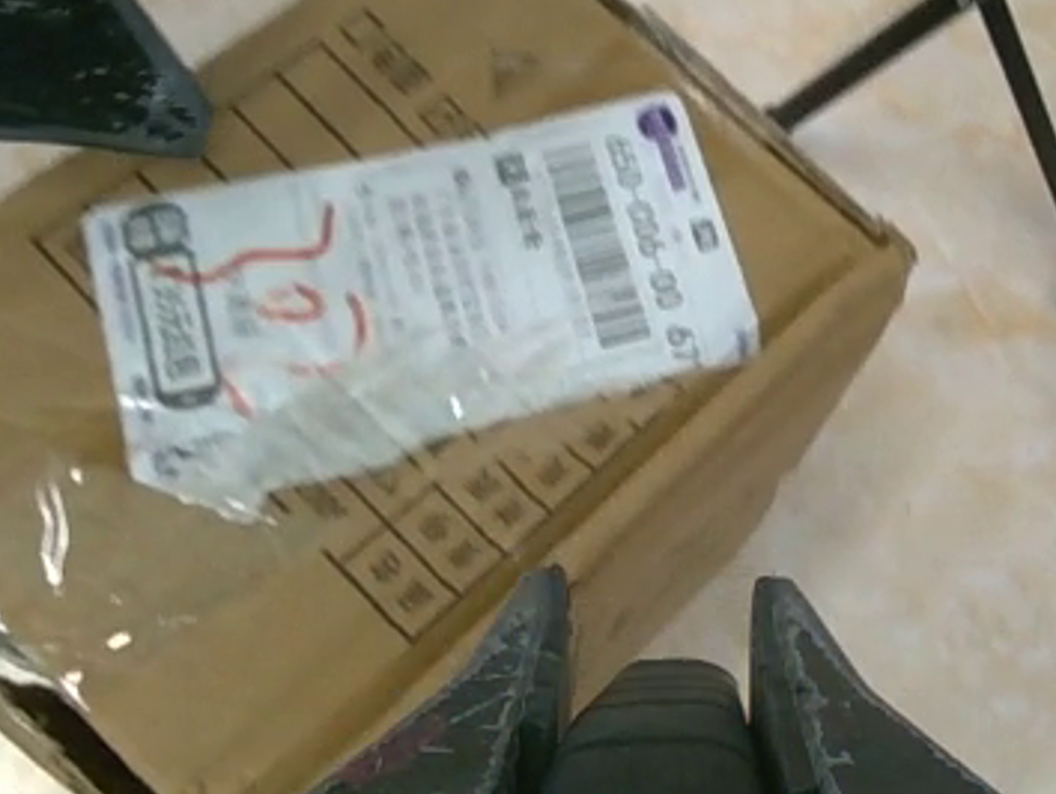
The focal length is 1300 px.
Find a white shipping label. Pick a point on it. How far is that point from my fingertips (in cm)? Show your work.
Where the fingertips would meet: pixel (676, 596), depth ≈ 14.9 cm
White shipping label: pixel (362, 305), depth ≈ 26.9 cm
Ahead = object depth − fingertip depth = 26.9 − 14.9 = 12.0 cm
Right of the fingertips ≈ -6.9 cm
Down from the fingertips ≈ -4.4 cm
Total distance = √(ahead² + right² + down²) = √(12.0² + (-6.9)² + (-4.4)²) = 14.5 cm
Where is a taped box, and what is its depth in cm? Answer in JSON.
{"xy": [222, 640], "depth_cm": 23.7}
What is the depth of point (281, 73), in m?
0.281
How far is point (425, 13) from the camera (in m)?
0.293
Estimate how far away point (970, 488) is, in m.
0.514
